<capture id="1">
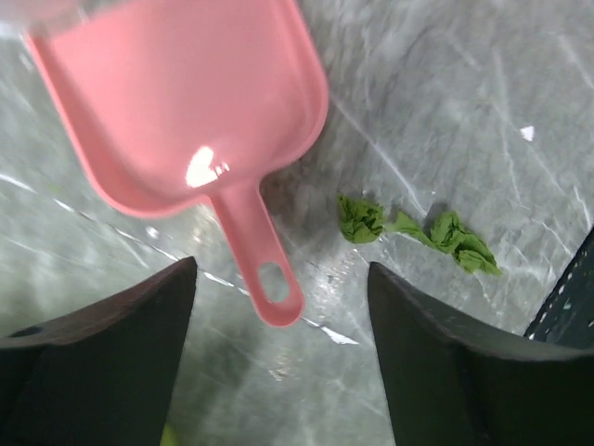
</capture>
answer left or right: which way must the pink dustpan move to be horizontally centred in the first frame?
right
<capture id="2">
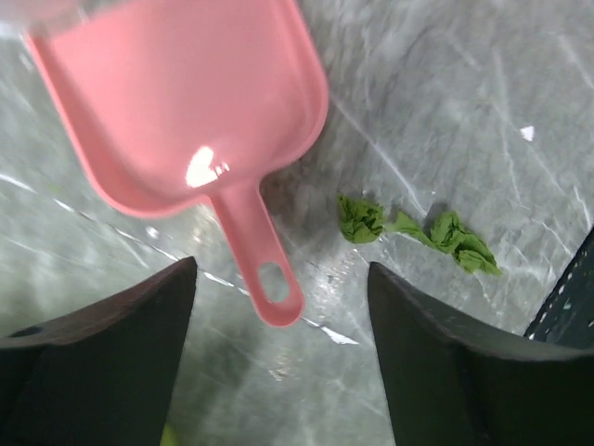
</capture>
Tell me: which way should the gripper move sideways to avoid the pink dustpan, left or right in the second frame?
right
